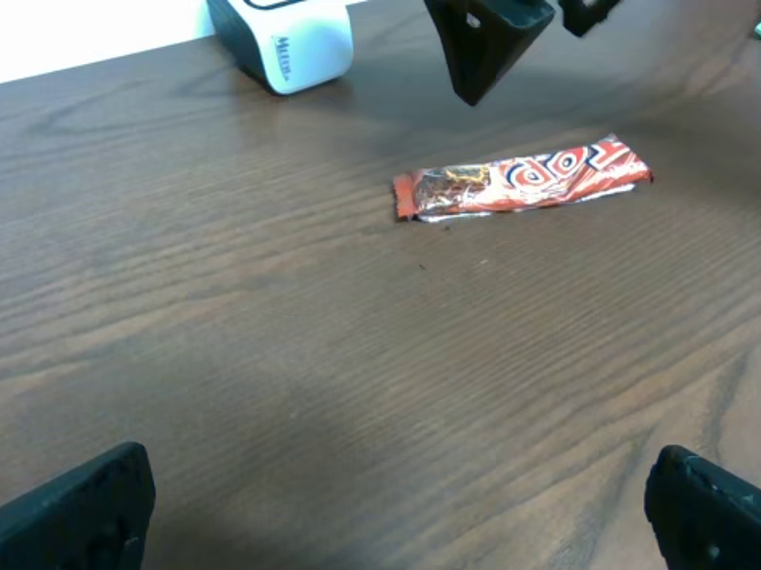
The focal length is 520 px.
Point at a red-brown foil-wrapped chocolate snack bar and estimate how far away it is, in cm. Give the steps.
Location: (573, 175)
Edges: (397, 204), (639, 160)
Size in the image = √((639 - 397)² + (204 - 160)²) = 246 px
Real size ≈ 17.0 cm
Distance from the camera = focal length · real size / size in the image = 520 · 17.0 / 246 = 35.9 cm
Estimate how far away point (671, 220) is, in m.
0.348
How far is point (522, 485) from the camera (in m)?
0.226
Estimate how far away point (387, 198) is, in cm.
35.6
